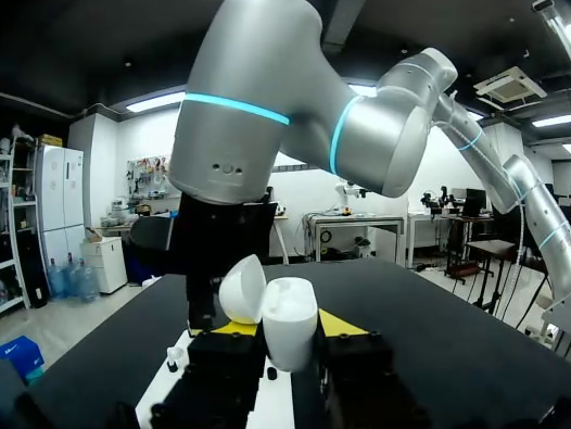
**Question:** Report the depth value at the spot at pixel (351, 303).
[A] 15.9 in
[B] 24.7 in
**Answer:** A

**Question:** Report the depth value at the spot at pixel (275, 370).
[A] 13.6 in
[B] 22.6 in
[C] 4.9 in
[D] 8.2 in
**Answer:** D

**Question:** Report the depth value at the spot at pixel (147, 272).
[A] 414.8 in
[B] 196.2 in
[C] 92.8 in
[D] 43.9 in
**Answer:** C

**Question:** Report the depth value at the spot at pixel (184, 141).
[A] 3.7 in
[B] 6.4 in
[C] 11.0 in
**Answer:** B

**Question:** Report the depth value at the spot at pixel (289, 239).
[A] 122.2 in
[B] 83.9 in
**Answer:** A

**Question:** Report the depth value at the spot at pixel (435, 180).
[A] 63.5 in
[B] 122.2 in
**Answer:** B

